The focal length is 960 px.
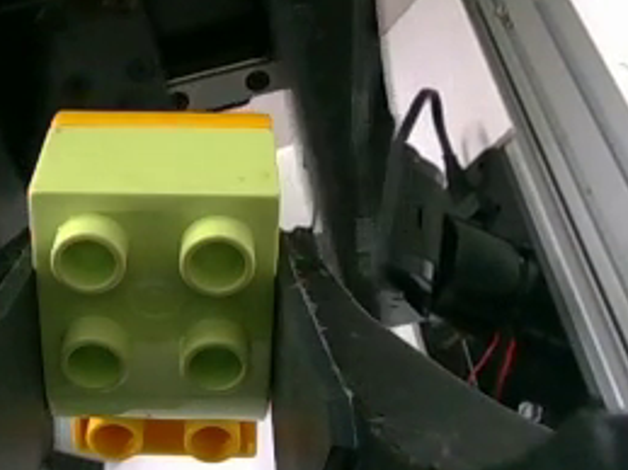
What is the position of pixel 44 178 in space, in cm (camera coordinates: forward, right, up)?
(11.9, -3.5, 0.7)

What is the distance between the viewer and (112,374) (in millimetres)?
128

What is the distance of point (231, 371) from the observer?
13.0 centimetres

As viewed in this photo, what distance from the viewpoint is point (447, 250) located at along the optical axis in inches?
21.42

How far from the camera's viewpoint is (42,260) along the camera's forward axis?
124mm

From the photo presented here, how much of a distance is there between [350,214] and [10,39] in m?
0.079

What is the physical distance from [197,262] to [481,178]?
546 millimetres

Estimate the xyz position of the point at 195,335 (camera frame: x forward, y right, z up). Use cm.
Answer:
(12.6, -1.6, -1.3)

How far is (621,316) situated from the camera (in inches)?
21.46

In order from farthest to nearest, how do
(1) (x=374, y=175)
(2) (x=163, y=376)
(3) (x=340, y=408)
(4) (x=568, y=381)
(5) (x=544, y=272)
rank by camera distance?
(5) (x=544, y=272) → (4) (x=568, y=381) → (1) (x=374, y=175) → (2) (x=163, y=376) → (3) (x=340, y=408)

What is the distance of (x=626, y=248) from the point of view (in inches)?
21.78

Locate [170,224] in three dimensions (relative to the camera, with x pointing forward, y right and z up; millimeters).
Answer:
(119, -18, 1)

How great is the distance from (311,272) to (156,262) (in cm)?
2.0

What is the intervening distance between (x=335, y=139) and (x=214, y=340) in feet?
0.195

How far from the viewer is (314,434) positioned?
89 millimetres

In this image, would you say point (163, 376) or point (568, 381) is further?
point (568, 381)

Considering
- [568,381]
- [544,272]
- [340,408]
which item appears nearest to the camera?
[340,408]

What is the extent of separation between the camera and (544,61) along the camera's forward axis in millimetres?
660

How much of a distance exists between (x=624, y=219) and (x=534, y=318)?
0.075 meters

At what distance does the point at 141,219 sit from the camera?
0.119 meters

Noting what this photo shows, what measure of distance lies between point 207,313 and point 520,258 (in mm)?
471

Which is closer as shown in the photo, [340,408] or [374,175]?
[340,408]
